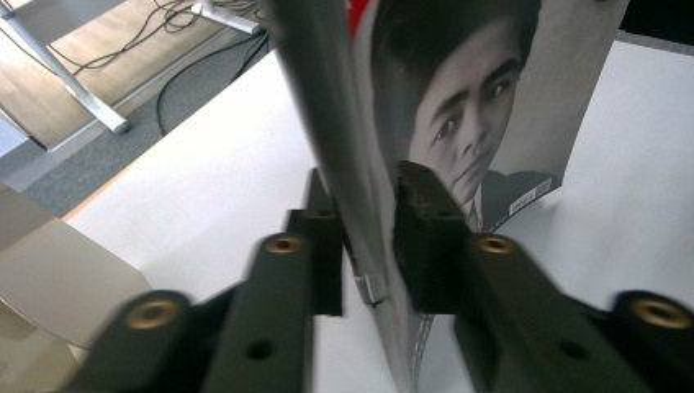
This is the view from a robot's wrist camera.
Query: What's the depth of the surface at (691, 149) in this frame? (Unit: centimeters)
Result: 28.9 centimetres.
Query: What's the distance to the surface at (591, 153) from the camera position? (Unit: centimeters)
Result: 30.3 centimetres.
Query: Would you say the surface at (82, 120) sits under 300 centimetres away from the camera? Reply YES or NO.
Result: YES.
